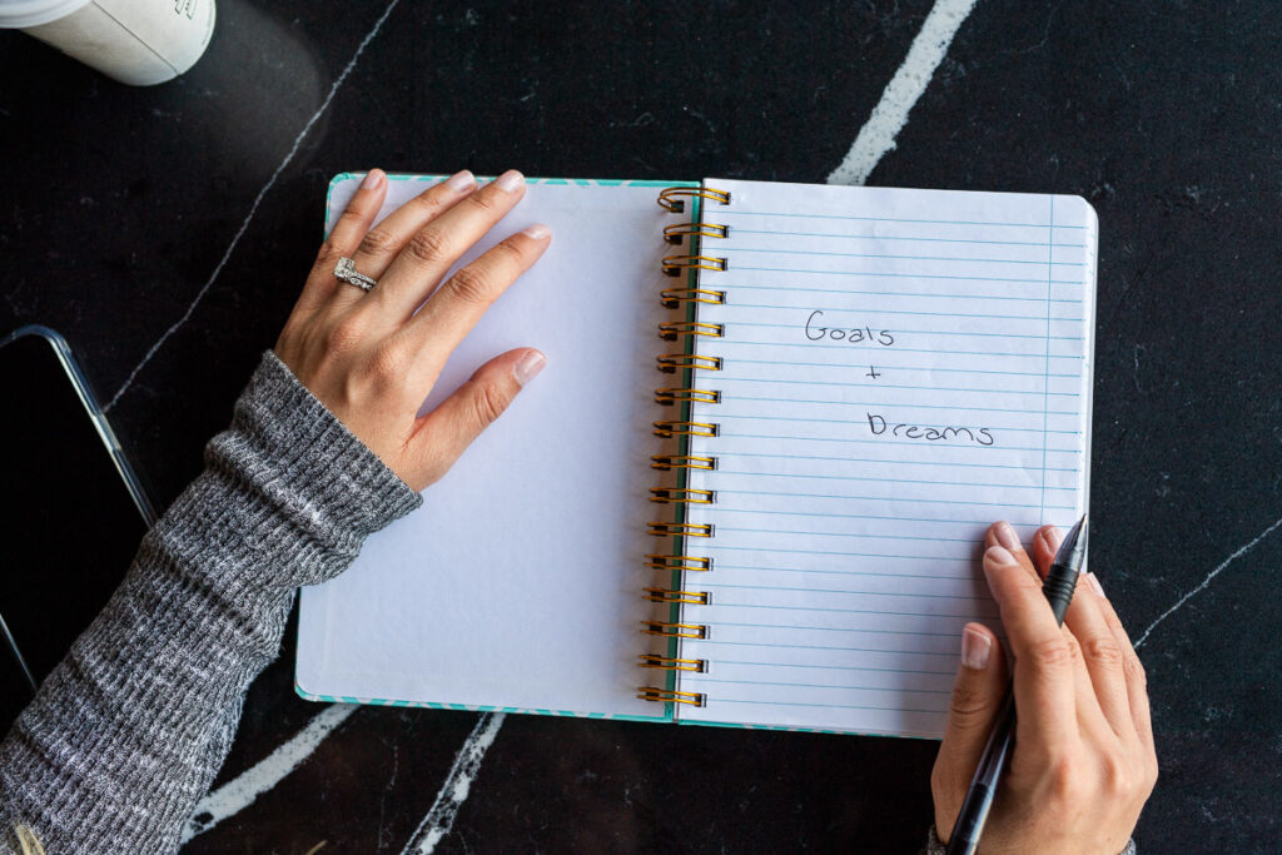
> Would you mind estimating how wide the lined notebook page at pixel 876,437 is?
~164 millimeters
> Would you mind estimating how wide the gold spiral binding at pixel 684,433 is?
~25 millimeters
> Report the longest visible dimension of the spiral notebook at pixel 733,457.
~360 millimeters
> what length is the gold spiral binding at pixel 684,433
~212 millimeters
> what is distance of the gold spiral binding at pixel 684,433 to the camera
~448 millimeters
